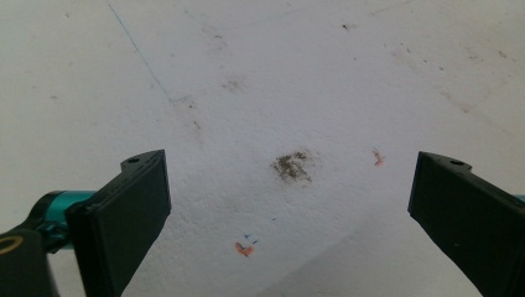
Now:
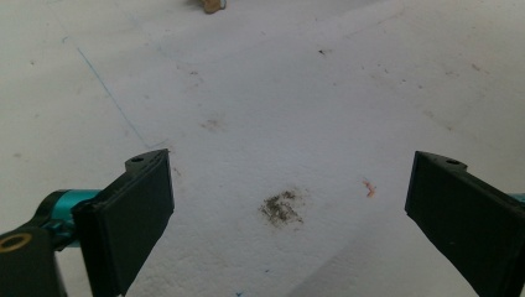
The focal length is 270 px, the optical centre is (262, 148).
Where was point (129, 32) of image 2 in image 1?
out of view
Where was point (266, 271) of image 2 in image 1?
[273, 219]
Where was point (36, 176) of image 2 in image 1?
[70, 117]
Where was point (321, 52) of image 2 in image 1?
[344, 27]
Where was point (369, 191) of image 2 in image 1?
[378, 160]
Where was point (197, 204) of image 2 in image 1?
[214, 155]
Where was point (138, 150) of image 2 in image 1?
[162, 103]
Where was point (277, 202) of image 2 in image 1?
[289, 161]
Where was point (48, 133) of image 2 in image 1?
[81, 80]
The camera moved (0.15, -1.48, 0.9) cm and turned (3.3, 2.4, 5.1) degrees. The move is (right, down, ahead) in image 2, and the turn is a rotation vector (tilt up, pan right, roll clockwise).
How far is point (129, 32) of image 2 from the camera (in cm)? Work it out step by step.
Match in image 1: out of view, so can't triangulate
Depth ≈ 24.0 cm
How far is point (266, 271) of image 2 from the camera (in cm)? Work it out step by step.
Match in image 1: (273, 219)
Lens distortion: small
With the camera's turn undone = (273, 219) rotated by (-3.3, -2.4, -5.1) degrees = (269, 235)
Parallax in y = 235 − 271 = -36 px
Pixels from centre = 235 − 148 = 87 px
Depth = (focal length × move down − pixels from centre × move ahead) ÷ parallax = (270 × (-1.48) − 87 × 0.9) ÷ (-36) = (-399.6 − 78.3) ÷ (-36) = -477.9 ÷ (-36) = 13.3 cm
